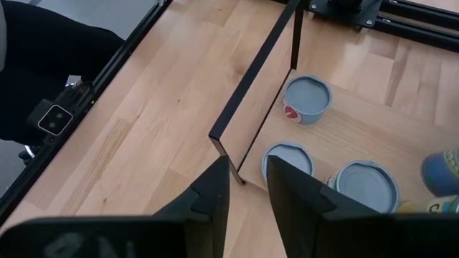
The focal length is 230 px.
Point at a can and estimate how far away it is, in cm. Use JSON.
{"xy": [306, 102], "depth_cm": 32.2}
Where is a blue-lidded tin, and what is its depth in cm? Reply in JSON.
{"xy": [440, 164], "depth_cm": 27.4}
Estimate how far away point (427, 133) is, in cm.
32.7
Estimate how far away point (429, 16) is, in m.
0.440
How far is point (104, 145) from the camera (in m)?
0.386
